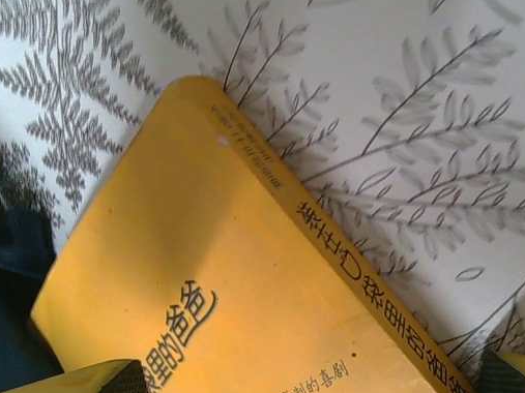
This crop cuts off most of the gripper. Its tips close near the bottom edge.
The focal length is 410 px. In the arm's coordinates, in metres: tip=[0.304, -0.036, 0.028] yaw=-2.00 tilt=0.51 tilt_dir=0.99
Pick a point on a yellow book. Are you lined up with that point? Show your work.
Yellow book: pixel (242, 357)
Going straight down, the gripper lands at: (314, 373)
Error right in the image: about -0.021 m
Error up in the image: about -0.003 m
Image right, in the arm's axes = (cos(yaw), sin(yaw)) = (cos(-2.00), sin(-2.00)) = (-0.416, -0.909)
Image up, in the arm's axes = (-sin(yaw), cos(yaw)) = (0.909, -0.416)
Move = error right * image right + error up * image up = -0.021 * (-0.416, -0.909) + (-0.003) * (0.909, -0.416) = (0.006, 0.020) m
Goal = tip + move = (0.304, -0.036) + (0.006, 0.020) = (0.310, -0.016) m
Length of the move = sqrt(0.006^2 + 0.020^2) = 0.021 m
Lined up (within 0.02 m)? 0.021 >= 0.02, so no
